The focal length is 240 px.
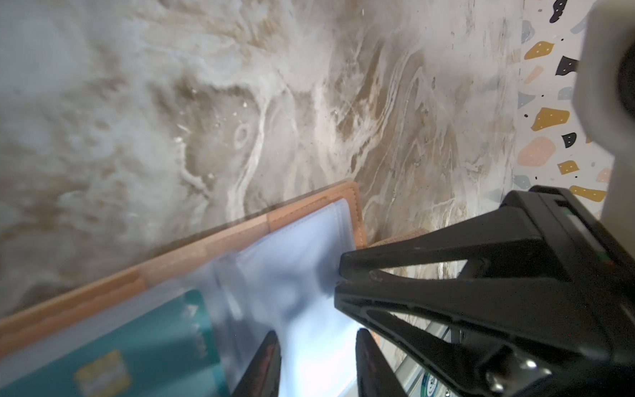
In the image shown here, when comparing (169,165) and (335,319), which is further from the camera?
(335,319)

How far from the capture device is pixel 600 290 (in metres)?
0.074

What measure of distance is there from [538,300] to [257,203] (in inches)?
3.91

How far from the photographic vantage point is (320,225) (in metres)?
0.116

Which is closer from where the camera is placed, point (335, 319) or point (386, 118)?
point (335, 319)

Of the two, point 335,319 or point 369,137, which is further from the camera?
point 369,137

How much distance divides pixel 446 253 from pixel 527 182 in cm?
57.7

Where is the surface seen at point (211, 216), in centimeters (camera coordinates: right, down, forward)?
(-3.7, 0.6, 8.4)

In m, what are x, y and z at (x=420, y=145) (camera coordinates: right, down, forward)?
(0.081, -0.038, 0.190)

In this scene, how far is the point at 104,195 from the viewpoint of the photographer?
65mm

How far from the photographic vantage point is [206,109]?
8.2 cm

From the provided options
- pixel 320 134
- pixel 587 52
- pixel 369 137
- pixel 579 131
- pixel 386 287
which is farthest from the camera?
pixel 579 131

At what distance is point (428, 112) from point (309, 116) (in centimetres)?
12.9

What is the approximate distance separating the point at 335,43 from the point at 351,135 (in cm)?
4.1

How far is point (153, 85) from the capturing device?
71 mm

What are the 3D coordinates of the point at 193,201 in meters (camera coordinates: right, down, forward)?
(-0.041, 0.001, 0.080)

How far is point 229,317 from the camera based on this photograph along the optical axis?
0.084m

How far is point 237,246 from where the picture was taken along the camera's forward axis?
0.089 meters

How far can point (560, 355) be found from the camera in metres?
0.068

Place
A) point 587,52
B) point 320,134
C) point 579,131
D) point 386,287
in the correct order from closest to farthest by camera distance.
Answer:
1. point 587,52
2. point 386,287
3. point 320,134
4. point 579,131

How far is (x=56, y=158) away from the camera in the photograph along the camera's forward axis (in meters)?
0.059

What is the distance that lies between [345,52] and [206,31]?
7.0cm
